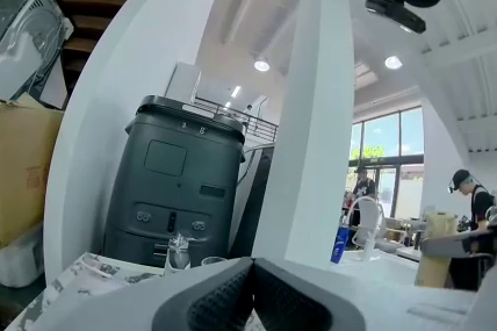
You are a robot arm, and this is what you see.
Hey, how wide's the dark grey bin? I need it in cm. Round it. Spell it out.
Fifty-two centimetres

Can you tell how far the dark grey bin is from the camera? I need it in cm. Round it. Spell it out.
Sixty-eight centimetres

